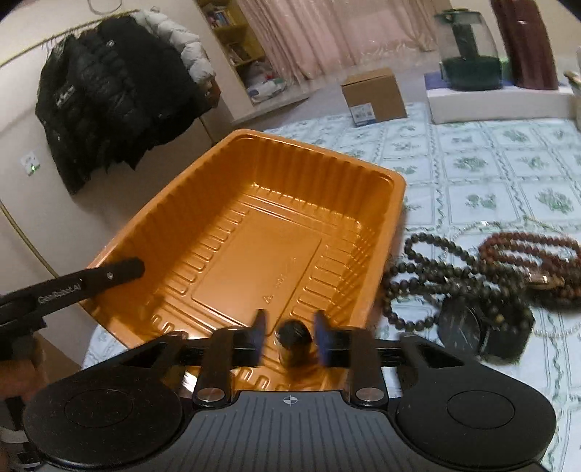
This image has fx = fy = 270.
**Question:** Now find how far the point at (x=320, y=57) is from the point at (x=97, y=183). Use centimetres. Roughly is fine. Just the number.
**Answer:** 176

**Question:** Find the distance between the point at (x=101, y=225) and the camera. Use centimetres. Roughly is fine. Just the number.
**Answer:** 111

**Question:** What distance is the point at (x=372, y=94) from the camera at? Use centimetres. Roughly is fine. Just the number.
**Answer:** 48

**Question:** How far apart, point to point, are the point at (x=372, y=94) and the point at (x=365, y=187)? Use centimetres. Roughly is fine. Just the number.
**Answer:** 35

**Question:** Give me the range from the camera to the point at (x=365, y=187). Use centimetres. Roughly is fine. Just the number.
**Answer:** 27

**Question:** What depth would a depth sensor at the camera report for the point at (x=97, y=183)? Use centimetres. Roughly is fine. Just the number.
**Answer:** 107

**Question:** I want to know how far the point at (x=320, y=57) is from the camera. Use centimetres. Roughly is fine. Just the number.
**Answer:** 168

